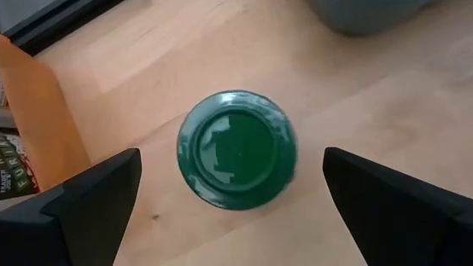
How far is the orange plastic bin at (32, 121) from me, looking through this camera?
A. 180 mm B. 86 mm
A. 180 mm
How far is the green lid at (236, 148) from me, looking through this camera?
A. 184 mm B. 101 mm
B. 101 mm
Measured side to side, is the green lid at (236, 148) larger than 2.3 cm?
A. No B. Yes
B. Yes
